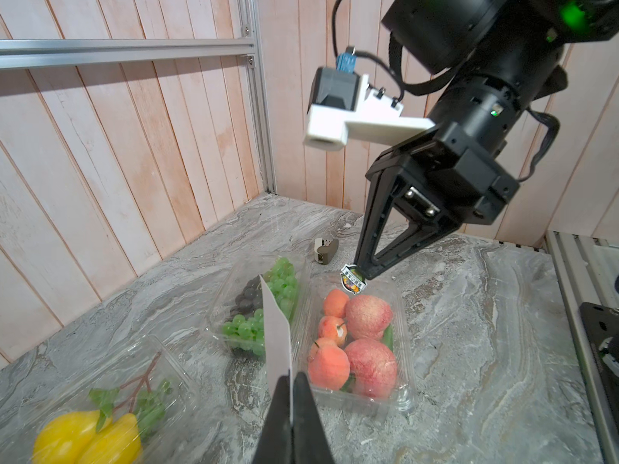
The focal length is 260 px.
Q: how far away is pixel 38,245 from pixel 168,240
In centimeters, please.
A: Roughly 23.5 cm in a straight line.
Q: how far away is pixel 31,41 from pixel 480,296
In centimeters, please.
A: Roughly 74.6 cm in a straight line.
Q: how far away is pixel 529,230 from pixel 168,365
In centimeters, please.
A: Roughly 73.8 cm in a straight line.
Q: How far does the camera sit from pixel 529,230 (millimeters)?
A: Estimated at 592 mm.
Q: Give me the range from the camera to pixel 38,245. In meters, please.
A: Estimated at 0.388 m.
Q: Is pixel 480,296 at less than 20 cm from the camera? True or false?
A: False.
